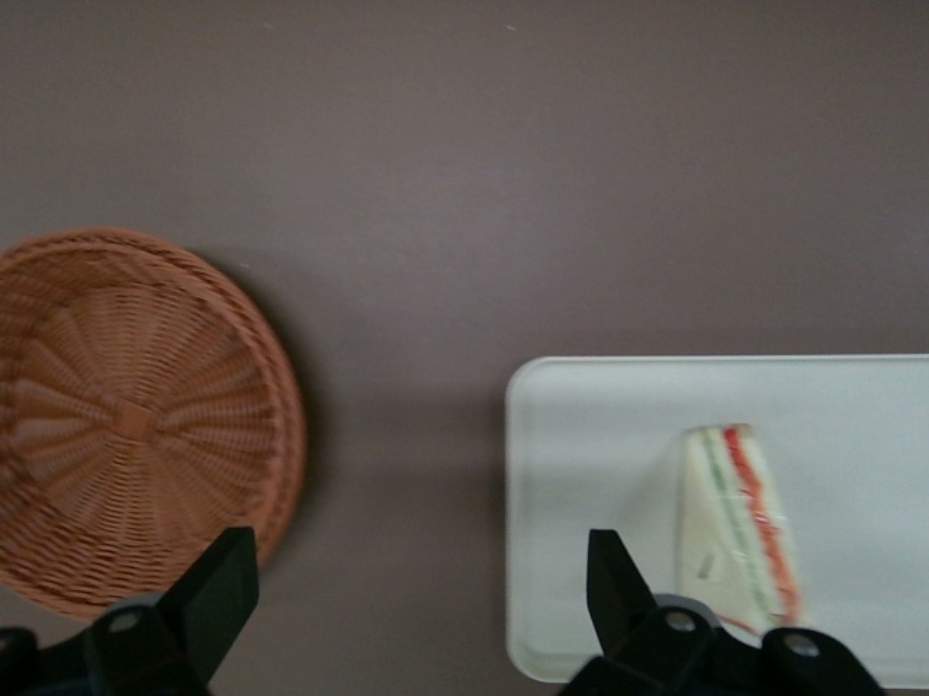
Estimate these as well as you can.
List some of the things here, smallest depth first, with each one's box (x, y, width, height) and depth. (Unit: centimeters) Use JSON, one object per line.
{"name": "white sandwich", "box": [678, 425, 125, 210], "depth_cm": 37.1}
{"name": "white tray", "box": [507, 355, 422, 332], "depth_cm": 44.1}
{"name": "brown wicker basket", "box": [0, 229, 305, 389], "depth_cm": 44.1}

